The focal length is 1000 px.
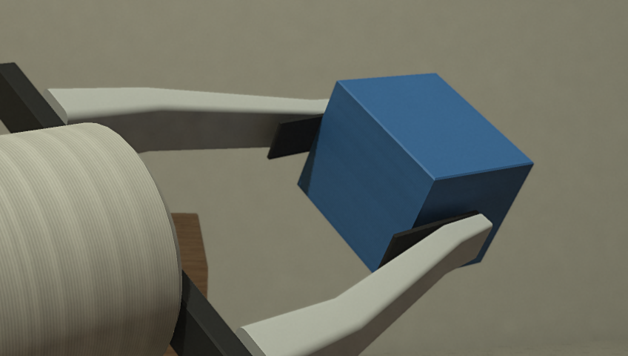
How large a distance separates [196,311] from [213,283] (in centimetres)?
306.9

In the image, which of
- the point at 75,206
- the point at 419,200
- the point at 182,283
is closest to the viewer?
the point at 75,206

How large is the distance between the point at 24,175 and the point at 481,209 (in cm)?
13.9

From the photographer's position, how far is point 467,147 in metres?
0.281

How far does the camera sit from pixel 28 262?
18.8 cm

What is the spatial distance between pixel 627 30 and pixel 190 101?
11.488 ft

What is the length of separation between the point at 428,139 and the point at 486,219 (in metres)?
0.028

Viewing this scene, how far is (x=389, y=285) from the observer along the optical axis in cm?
24.0

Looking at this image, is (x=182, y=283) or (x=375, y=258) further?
(x=375, y=258)

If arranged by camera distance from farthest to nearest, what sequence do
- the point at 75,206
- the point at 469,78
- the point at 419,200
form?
1. the point at 469,78
2. the point at 419,200
3. the point at 75,206

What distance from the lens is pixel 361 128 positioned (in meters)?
0.283

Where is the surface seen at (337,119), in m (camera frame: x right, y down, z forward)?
(0.007, -0.017, 0.291)

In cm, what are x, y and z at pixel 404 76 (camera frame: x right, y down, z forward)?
(2.8, -3.1, 30.4)

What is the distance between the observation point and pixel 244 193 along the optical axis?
3.231 metres

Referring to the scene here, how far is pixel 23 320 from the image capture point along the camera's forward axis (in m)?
0.187

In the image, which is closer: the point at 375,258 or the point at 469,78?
the point at 375,258

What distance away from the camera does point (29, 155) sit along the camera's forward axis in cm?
20.2

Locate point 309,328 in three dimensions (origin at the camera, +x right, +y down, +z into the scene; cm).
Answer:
(-0.1, 3.3, 21.8)

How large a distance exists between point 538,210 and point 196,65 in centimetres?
133.2

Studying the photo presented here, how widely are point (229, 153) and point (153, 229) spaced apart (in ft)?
9.839

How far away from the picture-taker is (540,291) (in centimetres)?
362.3

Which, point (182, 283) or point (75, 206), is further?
point (182, 283)

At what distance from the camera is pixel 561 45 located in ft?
11.418
